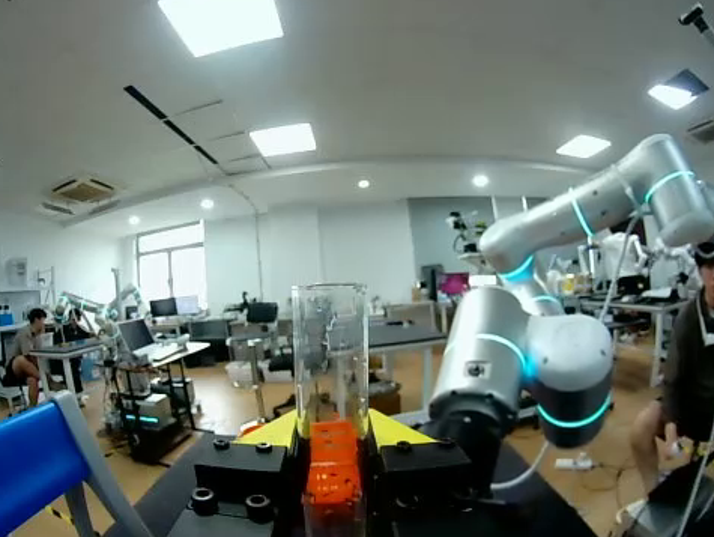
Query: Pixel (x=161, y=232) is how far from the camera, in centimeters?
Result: Around 505.5 centimeters
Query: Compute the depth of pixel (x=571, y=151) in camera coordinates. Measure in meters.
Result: Around 3.389 meters
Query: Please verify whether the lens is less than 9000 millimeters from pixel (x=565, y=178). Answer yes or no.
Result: Yes
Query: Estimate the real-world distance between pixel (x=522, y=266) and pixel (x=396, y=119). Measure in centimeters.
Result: Around 271.6 centimeters
